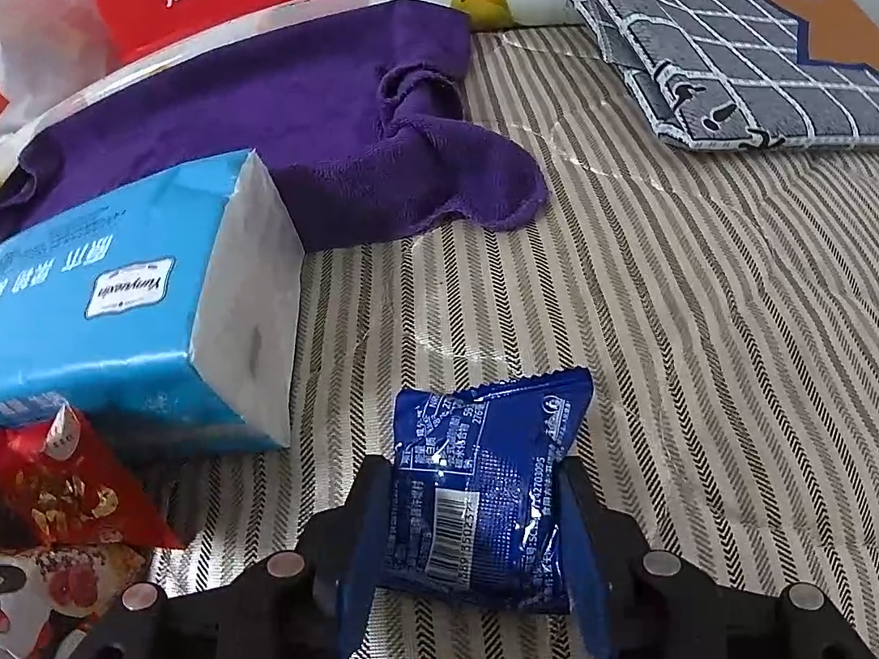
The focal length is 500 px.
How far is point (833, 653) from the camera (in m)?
0.05
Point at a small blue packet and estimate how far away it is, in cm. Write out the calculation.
Pixel: (472, 507)
Edge pixels: (394, 474), (554, 489)
Apparent size = √((554 − 394)² + (489 − 474)²) = 161 px
Actual size ≈ 3.6 cm
Distance from the camera = focal length × actual size ÷ apparent size = 500 × 3.6 ÷ 161 = 11.2 cm
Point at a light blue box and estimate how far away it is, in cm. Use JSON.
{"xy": [148, 309], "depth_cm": 10.0}
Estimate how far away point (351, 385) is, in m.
0.15
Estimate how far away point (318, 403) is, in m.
0.15
